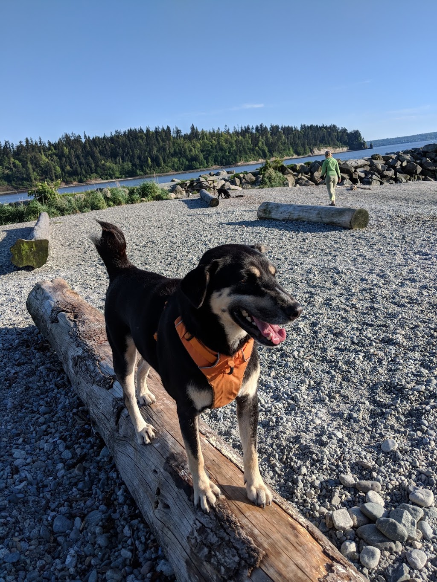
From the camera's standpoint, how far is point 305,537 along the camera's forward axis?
2.08m

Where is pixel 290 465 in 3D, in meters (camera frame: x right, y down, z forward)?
(0.64, 1.54, 3.20)

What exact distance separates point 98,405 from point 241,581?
2293 millimetres

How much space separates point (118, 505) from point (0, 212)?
2383 cm

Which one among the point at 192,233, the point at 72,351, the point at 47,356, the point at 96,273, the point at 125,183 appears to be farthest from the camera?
the point at 125,183

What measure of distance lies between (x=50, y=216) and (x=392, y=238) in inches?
741

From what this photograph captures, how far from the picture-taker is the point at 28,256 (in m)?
10.3

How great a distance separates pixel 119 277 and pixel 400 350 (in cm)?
371

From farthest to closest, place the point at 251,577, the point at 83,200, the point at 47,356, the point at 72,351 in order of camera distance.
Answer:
the point at 83,200 → the point at 47,356 → the point at 72,351 → the point at 251,577

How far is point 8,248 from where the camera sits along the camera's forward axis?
13.6 m

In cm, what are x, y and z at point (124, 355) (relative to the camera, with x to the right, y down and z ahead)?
(-84, 58, 326)

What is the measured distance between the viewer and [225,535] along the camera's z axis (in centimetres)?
213

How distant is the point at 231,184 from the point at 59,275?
80.8 ft

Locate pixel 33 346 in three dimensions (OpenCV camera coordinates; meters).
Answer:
(-2.97, 0.89, 5.82)

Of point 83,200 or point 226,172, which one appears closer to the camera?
point 83,200

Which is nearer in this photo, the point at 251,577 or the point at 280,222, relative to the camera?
the point at 251,577

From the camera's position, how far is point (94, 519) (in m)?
2.86

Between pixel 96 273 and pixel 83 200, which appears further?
pixel 83 200

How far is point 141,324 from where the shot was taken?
2.88 meters

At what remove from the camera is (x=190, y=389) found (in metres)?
2.36

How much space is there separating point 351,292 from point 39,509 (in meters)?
5.80

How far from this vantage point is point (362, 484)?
2930 mm

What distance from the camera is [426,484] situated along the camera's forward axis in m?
2.91
